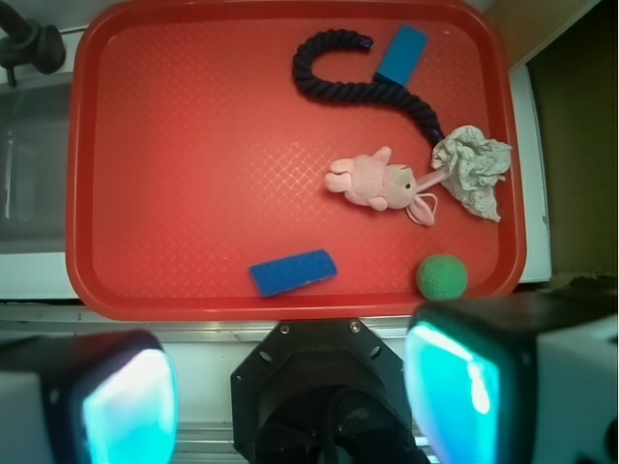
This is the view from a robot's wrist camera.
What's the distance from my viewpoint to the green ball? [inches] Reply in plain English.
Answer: The camera sees the green ball at a depth of 10 inches.
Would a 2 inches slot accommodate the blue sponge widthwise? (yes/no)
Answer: yes
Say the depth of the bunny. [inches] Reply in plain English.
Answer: The distance between the lens and the bunny is 10 inches.
